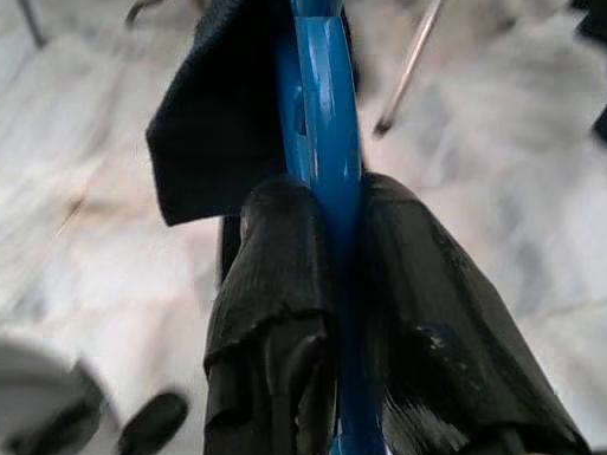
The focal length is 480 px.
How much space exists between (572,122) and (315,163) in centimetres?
102.2

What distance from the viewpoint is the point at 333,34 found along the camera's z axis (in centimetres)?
7.8

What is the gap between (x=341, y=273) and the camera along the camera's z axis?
0.256 feet

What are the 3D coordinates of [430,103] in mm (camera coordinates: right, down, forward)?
(276, -270, 1040)

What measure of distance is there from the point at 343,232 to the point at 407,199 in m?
0.012

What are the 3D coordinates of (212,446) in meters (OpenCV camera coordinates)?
(-0.013, 0.031, 0.068)

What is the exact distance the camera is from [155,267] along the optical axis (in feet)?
2.935

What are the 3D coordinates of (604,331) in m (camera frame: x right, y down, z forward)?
(0.493, 0.170, 0.795)

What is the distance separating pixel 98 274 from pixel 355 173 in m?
0.923

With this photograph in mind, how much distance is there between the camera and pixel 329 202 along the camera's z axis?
0.256 ft

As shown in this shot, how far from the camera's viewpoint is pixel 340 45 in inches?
3.10

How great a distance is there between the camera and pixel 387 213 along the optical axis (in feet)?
0.237

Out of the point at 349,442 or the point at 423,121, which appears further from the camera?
the point at 423,121

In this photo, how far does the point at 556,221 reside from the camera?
0.856 m

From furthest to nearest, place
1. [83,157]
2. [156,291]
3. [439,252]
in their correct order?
[83,157]
[156,291]
[439,252]

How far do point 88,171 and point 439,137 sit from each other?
76.6 centimetres

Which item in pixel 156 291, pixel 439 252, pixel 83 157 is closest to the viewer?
pixel 439 252

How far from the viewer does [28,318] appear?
0.881 m

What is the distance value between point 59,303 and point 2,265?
0.178m

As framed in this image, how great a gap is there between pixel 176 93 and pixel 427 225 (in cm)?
8.0

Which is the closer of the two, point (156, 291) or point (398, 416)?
point (398, 416)

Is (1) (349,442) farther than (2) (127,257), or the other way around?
(2) (127,257)

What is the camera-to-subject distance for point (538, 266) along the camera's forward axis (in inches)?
32.85
